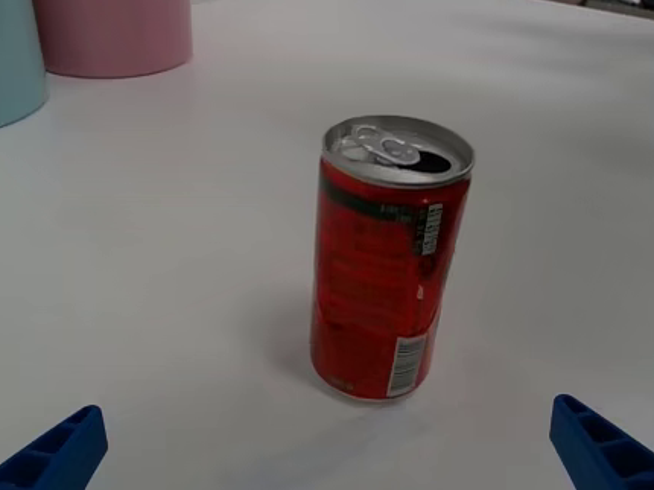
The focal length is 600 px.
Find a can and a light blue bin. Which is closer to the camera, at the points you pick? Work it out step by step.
Can: at (390, 210), depth ≈ 19.0 cm
Light blue bin: at (8, 72), depth ≈ 42.6 cm
Depths: 19.0 < 42.6
Closer to the camera: can
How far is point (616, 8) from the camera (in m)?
1.52
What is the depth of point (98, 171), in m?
0.39
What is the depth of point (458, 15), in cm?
77.8
